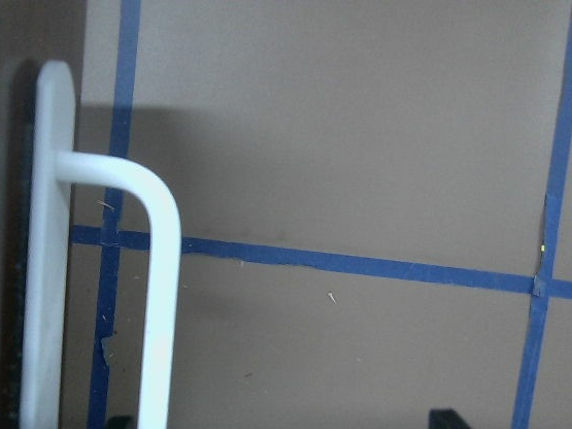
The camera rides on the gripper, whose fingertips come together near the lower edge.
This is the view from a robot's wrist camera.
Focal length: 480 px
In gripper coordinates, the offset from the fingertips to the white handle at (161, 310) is 39 millimetres left, 39 millimetres up and 0 millimetres back.
